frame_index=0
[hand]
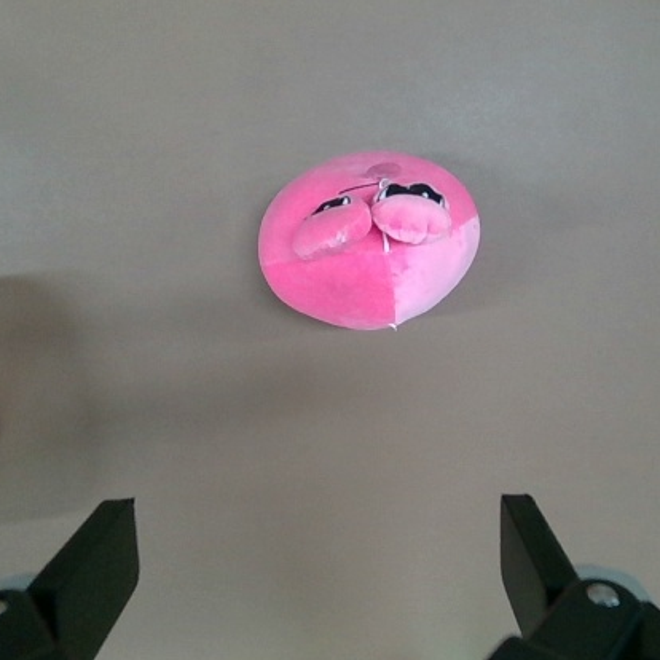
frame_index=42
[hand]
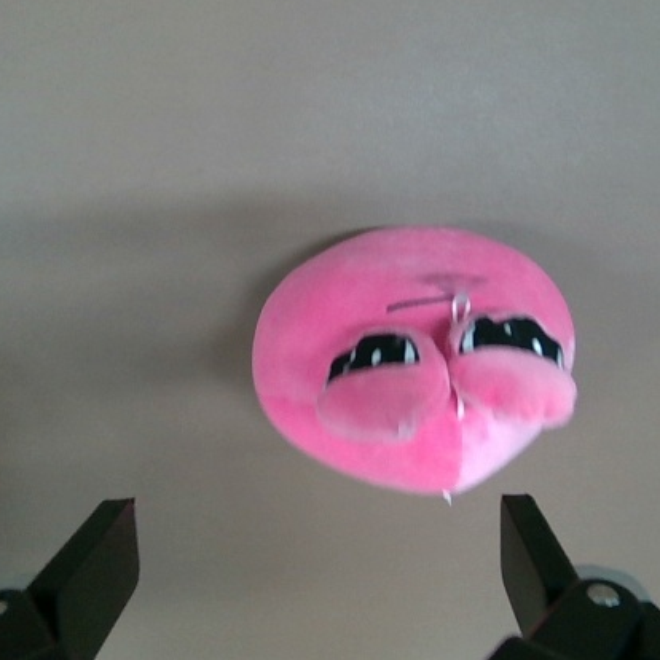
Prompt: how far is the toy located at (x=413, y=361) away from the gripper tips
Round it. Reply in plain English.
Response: 11 centimetres from the fingertips.

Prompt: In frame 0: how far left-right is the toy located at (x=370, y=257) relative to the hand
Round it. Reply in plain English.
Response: My estimate is 2 centimetres to the right.

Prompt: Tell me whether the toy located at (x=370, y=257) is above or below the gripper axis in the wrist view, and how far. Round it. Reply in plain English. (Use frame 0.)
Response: Go 4 centimetres up.

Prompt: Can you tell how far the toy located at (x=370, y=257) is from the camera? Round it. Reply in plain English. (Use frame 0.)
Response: Depth: 45 centimetres.

